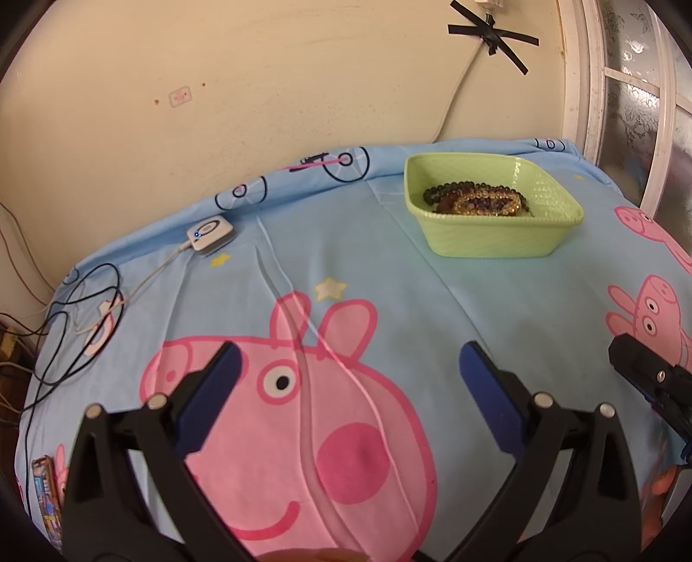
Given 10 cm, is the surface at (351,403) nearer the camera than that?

no

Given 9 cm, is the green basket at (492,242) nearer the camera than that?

no

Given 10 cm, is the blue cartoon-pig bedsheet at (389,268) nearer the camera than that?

no

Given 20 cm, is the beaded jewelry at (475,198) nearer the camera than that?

no

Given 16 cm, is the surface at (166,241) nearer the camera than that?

no

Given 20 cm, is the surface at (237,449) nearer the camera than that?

yes

